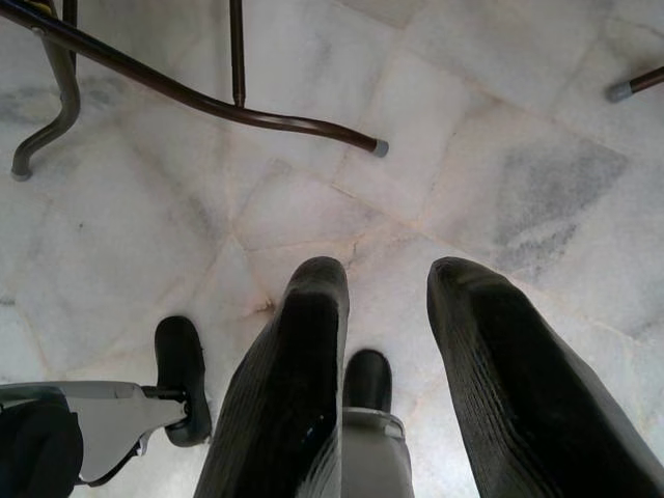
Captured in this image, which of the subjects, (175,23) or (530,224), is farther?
(175,23)

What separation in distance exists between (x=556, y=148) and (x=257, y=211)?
493 mm

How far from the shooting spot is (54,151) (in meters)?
0.757

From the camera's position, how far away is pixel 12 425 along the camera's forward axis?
299 millimetres

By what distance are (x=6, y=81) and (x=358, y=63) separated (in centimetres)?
66.7

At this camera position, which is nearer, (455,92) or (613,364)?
(613,364)

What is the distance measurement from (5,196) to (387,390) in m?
0.753

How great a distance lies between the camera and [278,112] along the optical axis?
0.722 meters

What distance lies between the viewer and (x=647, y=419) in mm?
595

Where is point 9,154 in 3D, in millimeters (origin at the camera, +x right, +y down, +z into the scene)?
(-595, -168, 766)

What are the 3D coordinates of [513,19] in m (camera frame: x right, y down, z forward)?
(0.308, -0.386, 0.709)

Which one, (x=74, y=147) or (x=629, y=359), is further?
(x=74, y=147)

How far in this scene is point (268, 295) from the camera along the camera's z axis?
675mm

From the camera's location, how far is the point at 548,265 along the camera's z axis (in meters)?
0.637

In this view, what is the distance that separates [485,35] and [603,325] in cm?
50.5

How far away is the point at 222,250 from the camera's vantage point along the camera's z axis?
69.4 centimetres

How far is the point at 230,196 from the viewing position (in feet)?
2.318

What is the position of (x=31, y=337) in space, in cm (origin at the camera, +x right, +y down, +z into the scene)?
(-51.5, 15.8, 71.1)

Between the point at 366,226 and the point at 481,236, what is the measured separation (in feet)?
0.593

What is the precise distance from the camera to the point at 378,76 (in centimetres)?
71.5

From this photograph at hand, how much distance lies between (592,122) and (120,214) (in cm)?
80.1
